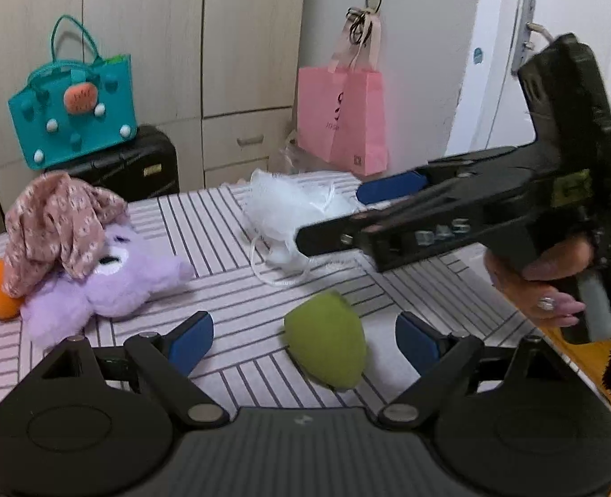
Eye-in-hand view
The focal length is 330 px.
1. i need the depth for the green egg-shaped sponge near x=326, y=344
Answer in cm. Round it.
16 cm
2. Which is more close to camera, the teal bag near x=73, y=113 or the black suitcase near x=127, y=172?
The teal bag
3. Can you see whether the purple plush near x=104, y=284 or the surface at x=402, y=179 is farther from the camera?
The surface at x=402, y=179
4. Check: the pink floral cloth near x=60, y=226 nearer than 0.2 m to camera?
Yep
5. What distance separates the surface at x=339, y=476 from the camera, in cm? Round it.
4 cm
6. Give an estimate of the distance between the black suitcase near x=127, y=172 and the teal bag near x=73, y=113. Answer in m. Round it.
0.20 m
